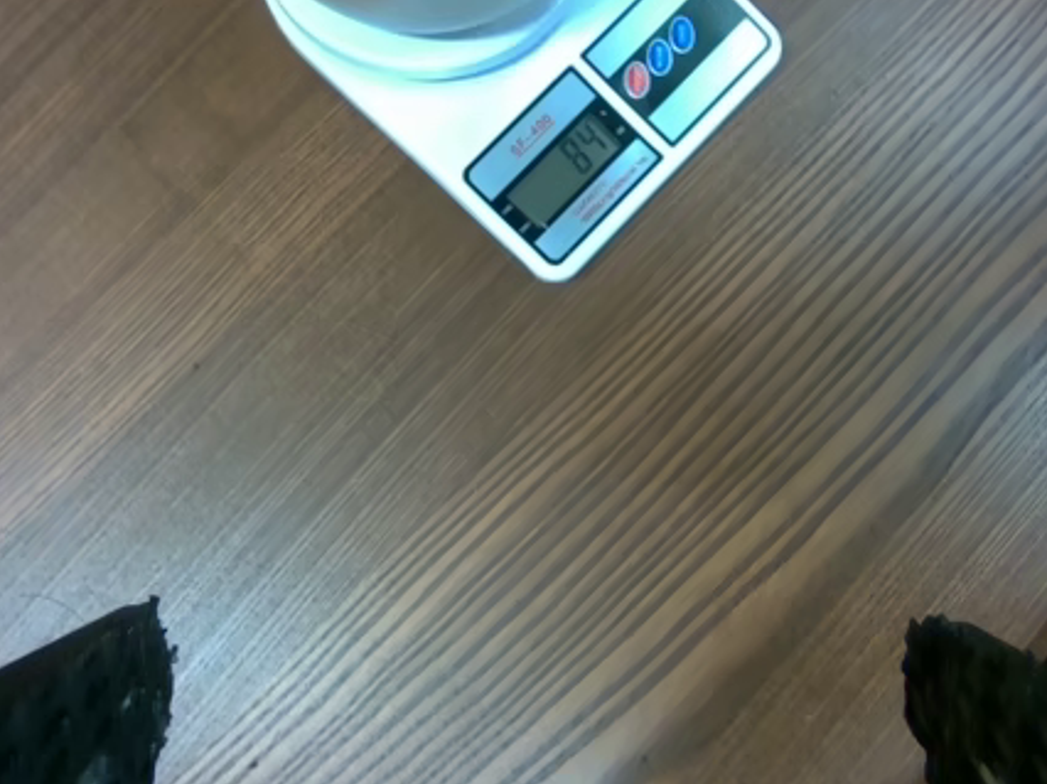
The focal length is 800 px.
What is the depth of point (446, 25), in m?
0.292
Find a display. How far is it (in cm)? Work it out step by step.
Location: (586, 151)
Edges: (524, 211), (605, 130)
Size in pixels = √((605 − 524)² + (211 − 130)²) = 115 px
True size ≈ 5.0 cm
Distance = focal length × true size ÷ size in pixels = 800 × 5.0 ÷ 115 = 34.8 cm
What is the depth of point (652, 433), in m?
0.340
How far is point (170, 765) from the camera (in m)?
0.317
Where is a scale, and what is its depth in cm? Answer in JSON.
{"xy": [551, 111], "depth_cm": 33.1}
